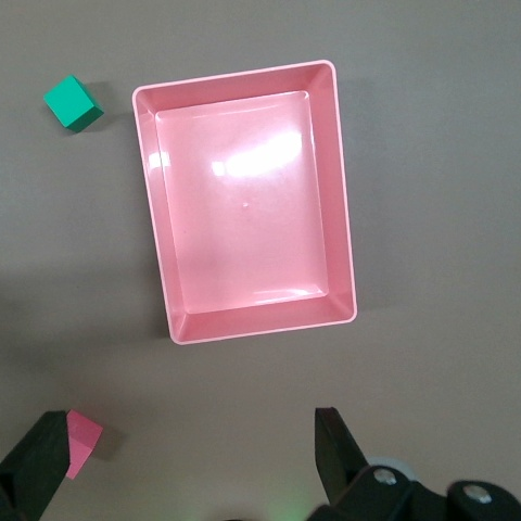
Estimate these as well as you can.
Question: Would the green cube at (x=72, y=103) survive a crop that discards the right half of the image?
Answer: yes

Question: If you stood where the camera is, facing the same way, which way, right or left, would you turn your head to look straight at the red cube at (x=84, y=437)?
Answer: left

